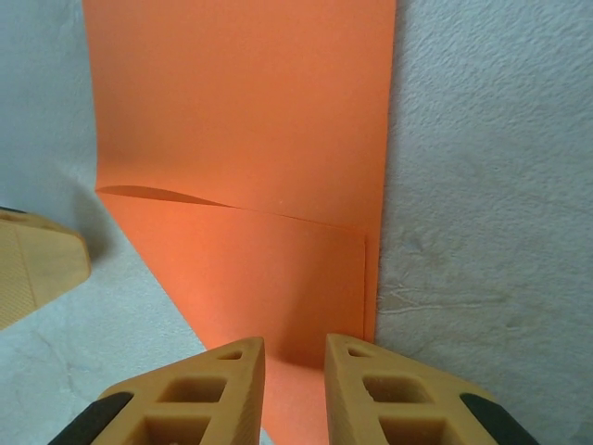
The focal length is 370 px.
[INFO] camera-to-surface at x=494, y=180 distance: 6.6 centimetres
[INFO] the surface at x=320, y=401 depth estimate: 9.9 centimetres
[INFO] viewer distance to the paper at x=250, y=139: 9.0 centimetres
